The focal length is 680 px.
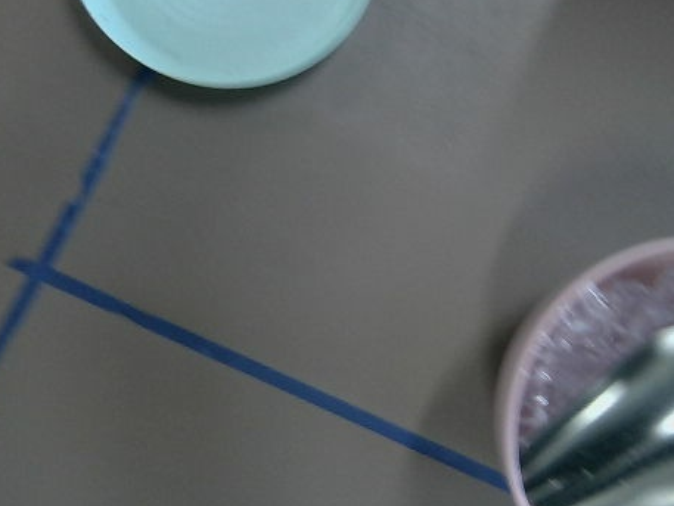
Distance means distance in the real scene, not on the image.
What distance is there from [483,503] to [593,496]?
0.081m

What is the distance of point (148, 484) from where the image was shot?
41.4 centimetres

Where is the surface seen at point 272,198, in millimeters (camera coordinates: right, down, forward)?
(-40, -34, 422)

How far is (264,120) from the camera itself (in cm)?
42.2

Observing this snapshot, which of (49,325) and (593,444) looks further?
(49,325)

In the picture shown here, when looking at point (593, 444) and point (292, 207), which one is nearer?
point (593, 444)

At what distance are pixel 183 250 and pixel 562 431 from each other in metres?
0.242

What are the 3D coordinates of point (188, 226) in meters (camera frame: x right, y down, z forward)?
(-0.091, -0.016, 0.416)

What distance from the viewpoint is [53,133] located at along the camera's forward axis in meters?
0.408

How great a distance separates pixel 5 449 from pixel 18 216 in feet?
0.454

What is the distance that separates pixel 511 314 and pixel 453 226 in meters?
0.068

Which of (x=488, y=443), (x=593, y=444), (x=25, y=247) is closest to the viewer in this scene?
(x=593, y=444)

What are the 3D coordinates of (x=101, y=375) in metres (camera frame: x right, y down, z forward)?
(-0.142, 0.074, 0.411)

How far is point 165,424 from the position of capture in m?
0.415

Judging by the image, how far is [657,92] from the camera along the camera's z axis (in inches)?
17.67

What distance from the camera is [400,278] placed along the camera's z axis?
0.430m

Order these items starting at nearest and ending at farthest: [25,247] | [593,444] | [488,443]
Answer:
1. [593,444]
2. [25,247]
3. [488,443]

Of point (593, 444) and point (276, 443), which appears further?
point (276, 443)

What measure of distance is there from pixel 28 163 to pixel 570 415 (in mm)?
344

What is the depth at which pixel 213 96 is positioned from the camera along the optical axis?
41.9 cm

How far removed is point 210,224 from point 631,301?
0.256 m

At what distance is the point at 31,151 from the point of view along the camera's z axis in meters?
0.407

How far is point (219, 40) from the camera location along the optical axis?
41.1cm
